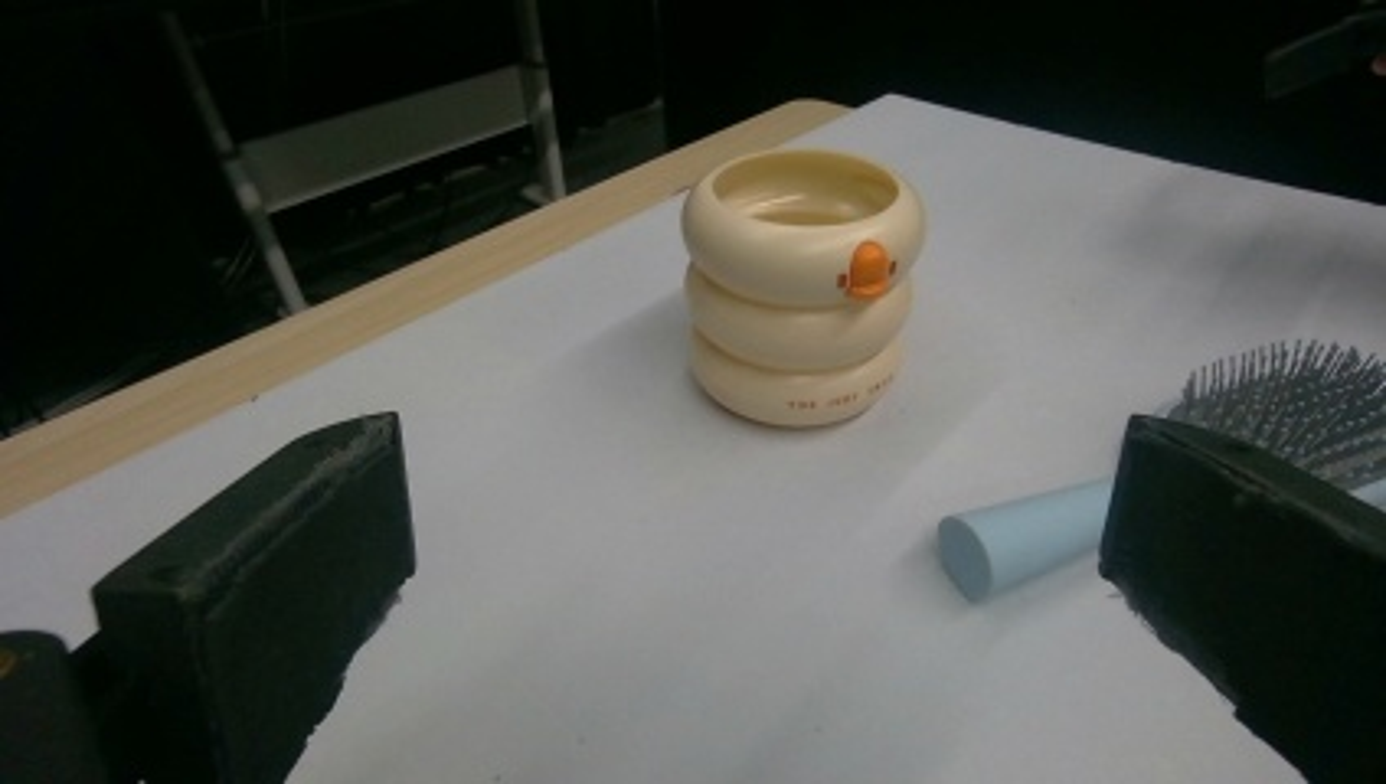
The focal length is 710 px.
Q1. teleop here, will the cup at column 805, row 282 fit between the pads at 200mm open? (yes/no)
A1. Yes.

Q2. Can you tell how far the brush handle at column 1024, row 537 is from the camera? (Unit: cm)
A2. About 25.0cm.

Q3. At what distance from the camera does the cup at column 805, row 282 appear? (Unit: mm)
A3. About 272mm.

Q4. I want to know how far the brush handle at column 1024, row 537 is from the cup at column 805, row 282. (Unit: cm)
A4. About 12.1cm.

